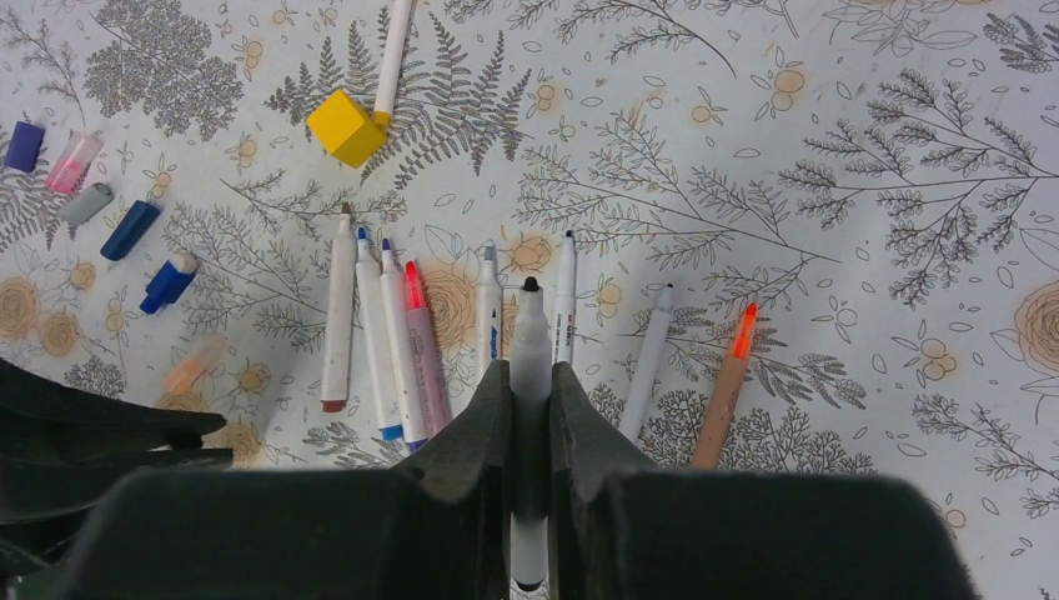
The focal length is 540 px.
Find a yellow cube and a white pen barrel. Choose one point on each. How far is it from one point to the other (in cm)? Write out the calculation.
Yellow cube: at (351, 134), depth ≈ 27.2 cm
White pen barrel: at (391, 53), depth ≈ 29.0 cm
Gap across the image ≈ 5.2 cm
Depth gap = 29.0 − 27.2 = 1.8 cm
Total distance = √(gap across the image² + depth gap²) = √(5.2² + 1.8²) = 5.5 cm
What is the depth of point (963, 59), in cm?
23.9
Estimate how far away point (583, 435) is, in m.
0.091
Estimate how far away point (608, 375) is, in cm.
26.2
